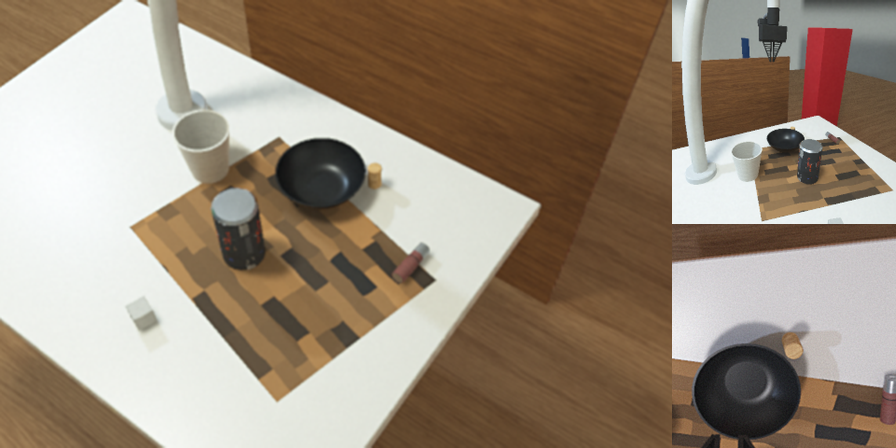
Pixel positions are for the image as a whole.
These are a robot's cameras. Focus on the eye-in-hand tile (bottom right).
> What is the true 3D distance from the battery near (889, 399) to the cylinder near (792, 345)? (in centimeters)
16.8 cm
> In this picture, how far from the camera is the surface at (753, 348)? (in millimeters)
432 mm
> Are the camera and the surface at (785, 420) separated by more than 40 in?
nope
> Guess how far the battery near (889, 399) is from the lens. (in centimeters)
48.3 cm
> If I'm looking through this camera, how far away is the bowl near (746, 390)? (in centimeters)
47.2 cm
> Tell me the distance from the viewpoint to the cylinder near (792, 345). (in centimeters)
41.5 cm
